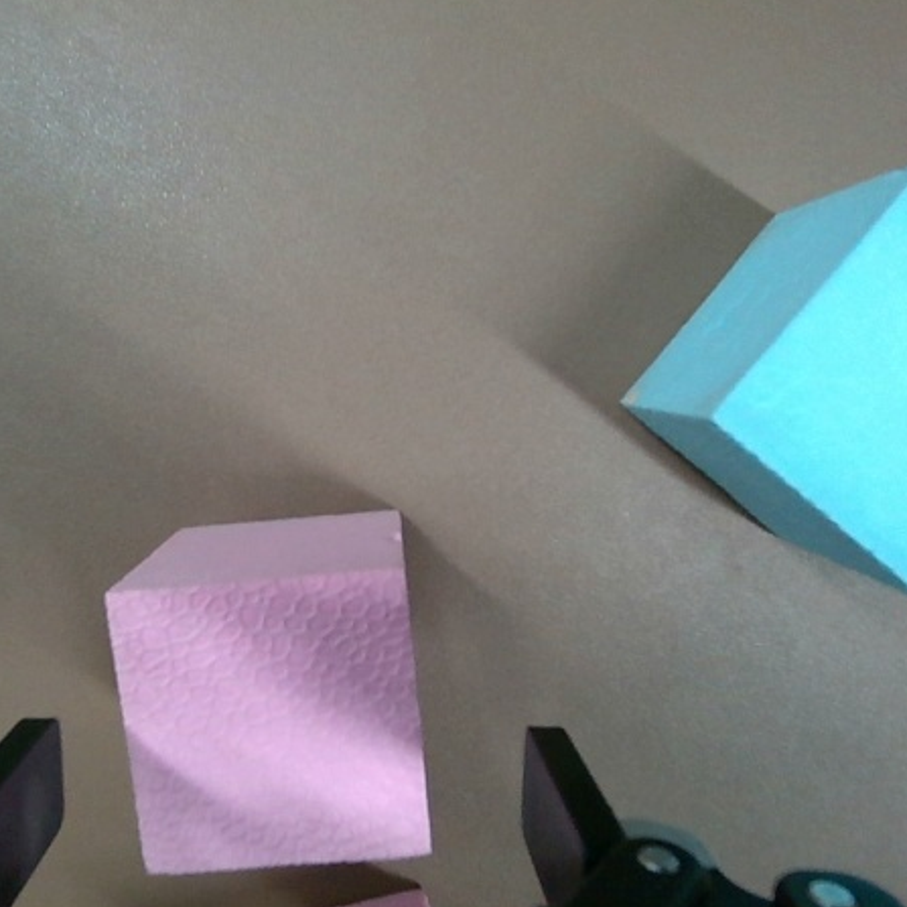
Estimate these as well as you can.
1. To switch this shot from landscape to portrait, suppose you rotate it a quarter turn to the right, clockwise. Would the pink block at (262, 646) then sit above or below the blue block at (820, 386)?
Above.
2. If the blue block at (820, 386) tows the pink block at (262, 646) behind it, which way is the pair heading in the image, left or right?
Right.
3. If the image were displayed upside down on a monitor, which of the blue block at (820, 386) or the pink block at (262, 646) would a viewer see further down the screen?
The blue block.
